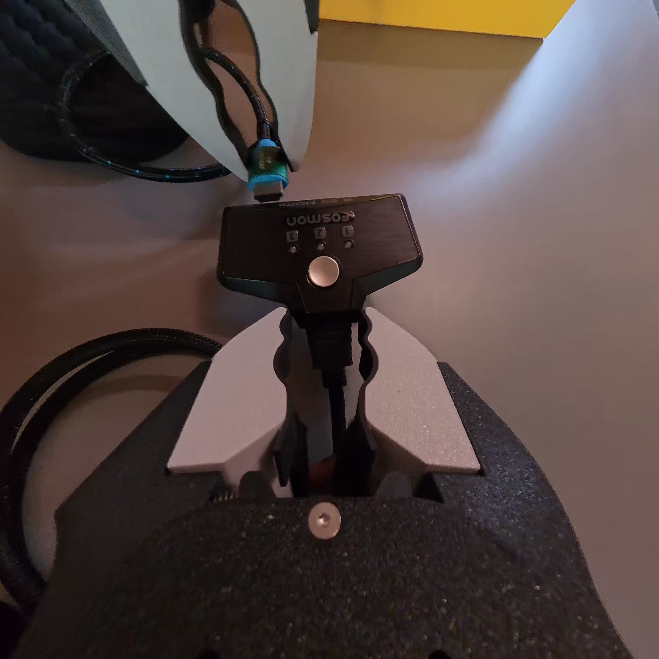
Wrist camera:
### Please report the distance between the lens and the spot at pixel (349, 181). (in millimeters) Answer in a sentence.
In camera coordinates, the spot at pixel (349, 181) has a depth of 195 mm.

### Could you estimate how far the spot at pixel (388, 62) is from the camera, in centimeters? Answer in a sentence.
The depth of the spot at pixel (388, 62) is 22.9 cm.

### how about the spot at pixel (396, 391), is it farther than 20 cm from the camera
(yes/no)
no

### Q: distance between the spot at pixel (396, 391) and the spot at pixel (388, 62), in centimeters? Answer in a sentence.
In the real scene, the spot at pixel (396, 391) and the spot at pixel (388, 62) are separated by 28.2 cm, point to point.

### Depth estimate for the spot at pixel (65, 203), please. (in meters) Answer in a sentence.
The spot at pixel (65, 203) is at a depth of 0.168 m.

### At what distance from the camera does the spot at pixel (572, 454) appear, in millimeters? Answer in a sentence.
The spot at pixel (572, 454) lies at roughly 161 mm from the camera.

